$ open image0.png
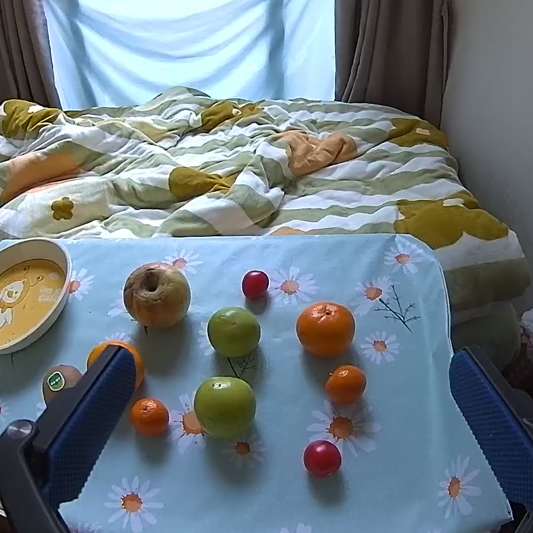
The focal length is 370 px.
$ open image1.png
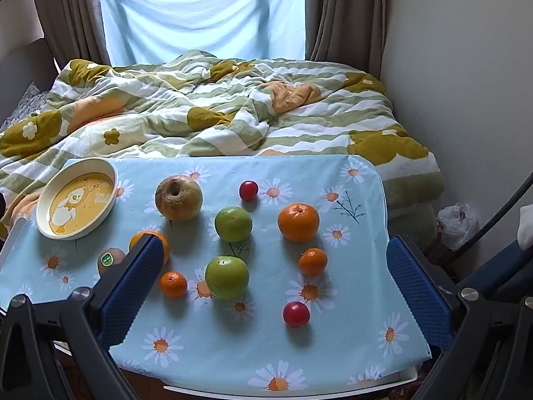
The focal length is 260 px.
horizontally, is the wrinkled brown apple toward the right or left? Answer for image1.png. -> left
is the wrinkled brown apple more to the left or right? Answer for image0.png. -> left
